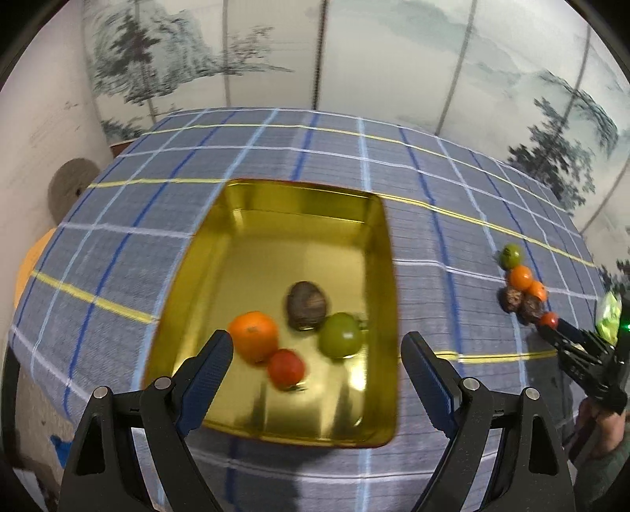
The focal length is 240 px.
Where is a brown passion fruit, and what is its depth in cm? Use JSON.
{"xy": [306, 304], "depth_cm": 19.3}
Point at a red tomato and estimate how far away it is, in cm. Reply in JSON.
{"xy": [286, 367], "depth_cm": 16.3}
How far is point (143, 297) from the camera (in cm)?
20.8
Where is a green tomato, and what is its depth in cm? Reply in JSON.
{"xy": [340, 334], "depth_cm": 17.8}
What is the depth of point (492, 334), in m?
0.215
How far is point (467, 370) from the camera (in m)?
0.191
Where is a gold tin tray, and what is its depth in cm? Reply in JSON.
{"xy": [388, 275], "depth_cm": 20.7}
